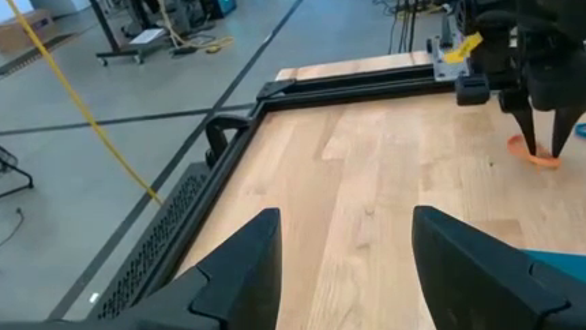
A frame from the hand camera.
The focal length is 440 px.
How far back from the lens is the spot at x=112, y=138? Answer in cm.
287.8 cm
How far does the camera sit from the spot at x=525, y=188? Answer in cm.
44.2 cm
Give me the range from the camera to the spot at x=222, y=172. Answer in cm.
58.8 cm
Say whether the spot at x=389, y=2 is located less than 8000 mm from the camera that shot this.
Yep
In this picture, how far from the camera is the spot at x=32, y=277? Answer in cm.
189.5 cm
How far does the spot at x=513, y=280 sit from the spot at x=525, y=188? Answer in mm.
425 mm
